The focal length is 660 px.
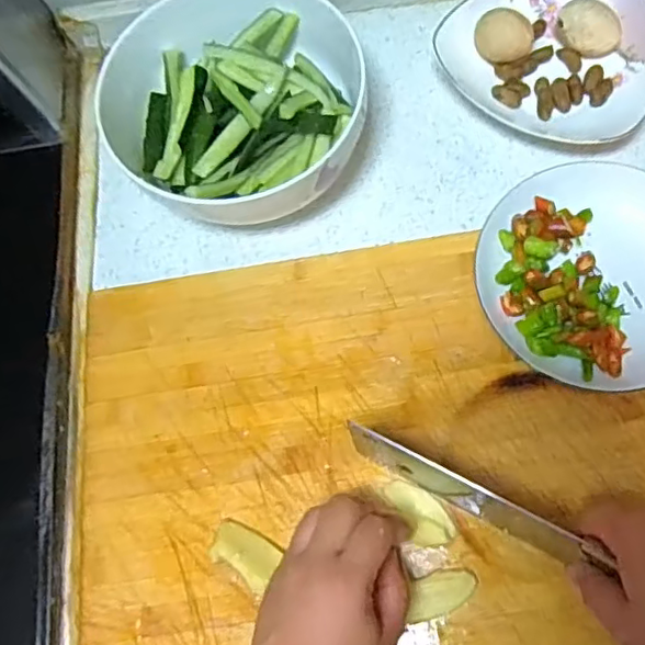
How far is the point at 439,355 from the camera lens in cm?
49.0

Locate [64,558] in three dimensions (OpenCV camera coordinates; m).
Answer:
(-0.185, 0.170, 0.505)

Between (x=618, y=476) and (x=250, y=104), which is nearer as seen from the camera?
(x=618, y=476)

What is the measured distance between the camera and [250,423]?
1.641ft

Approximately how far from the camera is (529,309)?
1.537 ft

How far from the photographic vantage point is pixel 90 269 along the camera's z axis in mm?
581

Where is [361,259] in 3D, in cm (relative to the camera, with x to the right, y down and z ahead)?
(3.2, -5.1, 52.8)

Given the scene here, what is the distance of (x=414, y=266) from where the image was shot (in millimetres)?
517

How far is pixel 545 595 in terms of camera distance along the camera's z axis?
0.42m

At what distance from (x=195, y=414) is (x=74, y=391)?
10.9 centimetres

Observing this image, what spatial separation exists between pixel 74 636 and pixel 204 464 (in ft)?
0.47

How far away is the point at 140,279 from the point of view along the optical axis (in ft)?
1.86

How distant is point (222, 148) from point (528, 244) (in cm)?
24.9

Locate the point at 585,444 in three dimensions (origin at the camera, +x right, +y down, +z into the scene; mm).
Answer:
(185, 86, 449)

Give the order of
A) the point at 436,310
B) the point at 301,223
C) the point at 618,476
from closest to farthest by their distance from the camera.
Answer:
the point at 618,476
the point at 436,310
the point at 301,223

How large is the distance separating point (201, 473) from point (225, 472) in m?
0.02

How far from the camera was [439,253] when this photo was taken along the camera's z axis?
0.52 meters

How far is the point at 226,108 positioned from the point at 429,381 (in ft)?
0.89

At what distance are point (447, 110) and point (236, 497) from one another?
36.7cm

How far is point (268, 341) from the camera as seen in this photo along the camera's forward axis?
20.26 inches

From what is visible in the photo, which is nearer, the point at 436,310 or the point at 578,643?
the point at 578,643

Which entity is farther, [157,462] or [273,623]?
[157,462]

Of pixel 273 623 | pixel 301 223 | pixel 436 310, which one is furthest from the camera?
pixel 301 223
